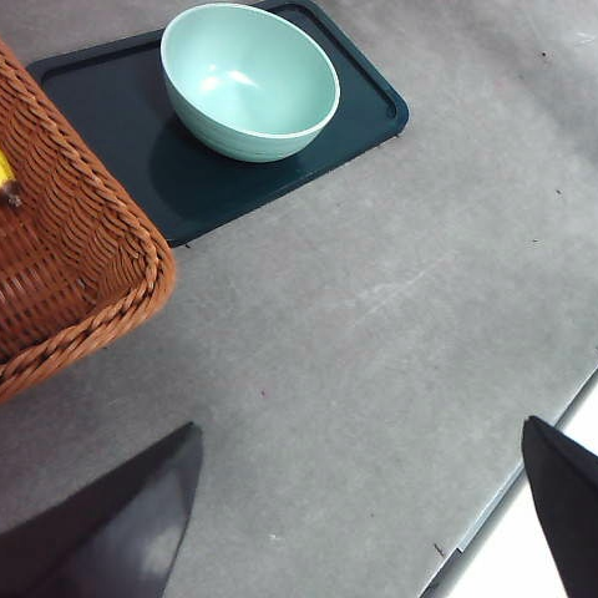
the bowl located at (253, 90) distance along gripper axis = 37 centimeters.
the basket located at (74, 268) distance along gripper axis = 21 centimeters.
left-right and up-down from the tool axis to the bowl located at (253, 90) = 9 centimeters to the left, 7 centimeters up.
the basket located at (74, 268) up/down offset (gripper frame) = 3 centimeters down.
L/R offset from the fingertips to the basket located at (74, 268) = 17 centimeters to the left.
